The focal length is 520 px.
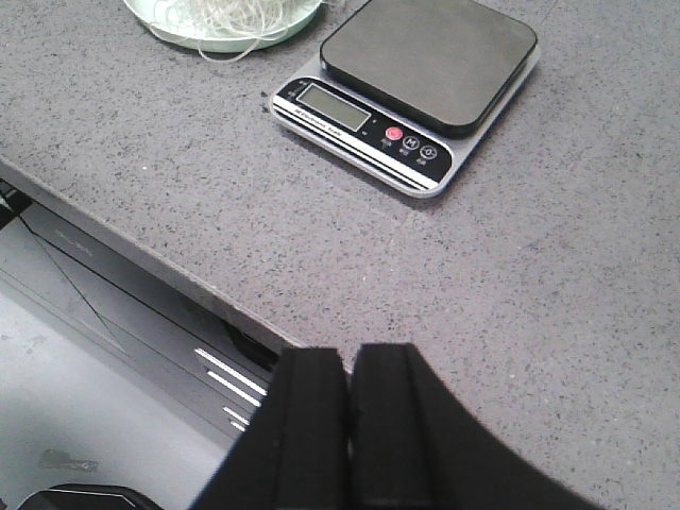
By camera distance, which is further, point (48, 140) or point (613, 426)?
point (48, 140)

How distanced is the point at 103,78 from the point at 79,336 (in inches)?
34.63

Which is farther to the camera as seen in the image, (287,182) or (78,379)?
(78,379)

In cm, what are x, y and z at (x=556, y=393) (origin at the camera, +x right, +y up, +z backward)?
(12.8, -8.8, -30.7)

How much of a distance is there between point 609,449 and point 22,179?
412mm

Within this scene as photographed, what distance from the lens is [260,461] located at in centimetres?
9.4

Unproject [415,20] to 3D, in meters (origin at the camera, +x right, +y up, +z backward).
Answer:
(0.064, 0.179, -0.425)

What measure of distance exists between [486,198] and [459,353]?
0.402ft

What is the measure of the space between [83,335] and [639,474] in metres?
1.072

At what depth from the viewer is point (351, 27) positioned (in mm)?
416

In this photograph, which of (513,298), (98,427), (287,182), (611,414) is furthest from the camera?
(98,427)

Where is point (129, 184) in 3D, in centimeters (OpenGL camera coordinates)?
(-14.4, 4.0, -36.5)

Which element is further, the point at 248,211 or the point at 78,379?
the point at 78,379

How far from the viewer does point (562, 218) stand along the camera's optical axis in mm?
375

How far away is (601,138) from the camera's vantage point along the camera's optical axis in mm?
420

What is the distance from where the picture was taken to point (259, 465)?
0.093 meters

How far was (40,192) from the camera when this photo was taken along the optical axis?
0.369 meters

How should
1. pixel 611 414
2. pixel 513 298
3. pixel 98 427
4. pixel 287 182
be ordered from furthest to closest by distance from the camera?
pixel 98 427 > pixel 287 182 > pixel 513 298 > pixel 611 414

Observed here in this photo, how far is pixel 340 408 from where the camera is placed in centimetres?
11.2

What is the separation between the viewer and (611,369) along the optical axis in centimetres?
31.7

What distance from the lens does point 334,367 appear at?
12.5 cm

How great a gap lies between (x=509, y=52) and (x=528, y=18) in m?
0.116

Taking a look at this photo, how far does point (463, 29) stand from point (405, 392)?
1.247 feet
